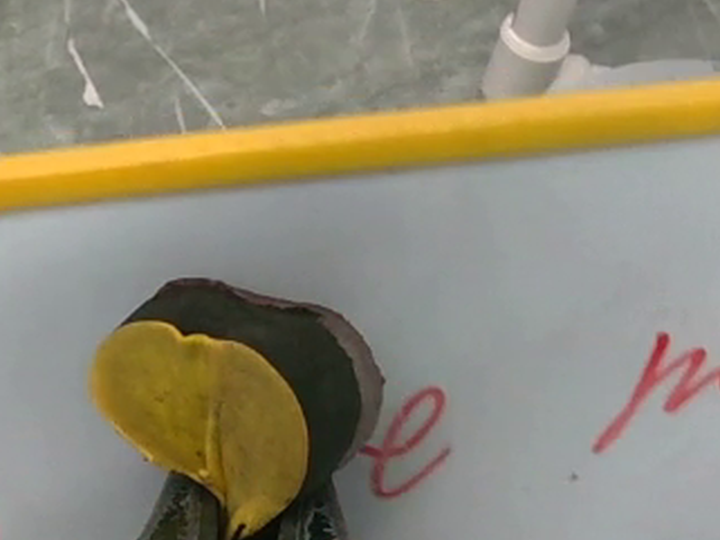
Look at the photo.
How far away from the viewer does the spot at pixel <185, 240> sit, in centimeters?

approximately 13.5 cm

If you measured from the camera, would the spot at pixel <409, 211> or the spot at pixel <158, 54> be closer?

the spot at pixel <409, 211>

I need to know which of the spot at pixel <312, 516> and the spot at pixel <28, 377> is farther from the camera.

the spot at pixel <28, 377>

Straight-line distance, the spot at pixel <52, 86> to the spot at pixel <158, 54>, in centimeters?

approximately 5.6 cm

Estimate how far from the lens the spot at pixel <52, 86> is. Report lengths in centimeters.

approximately 47.7 cm

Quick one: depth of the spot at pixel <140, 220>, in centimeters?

approximately 13.3 cm

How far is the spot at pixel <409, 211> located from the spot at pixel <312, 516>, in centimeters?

approximately 4.7 cm

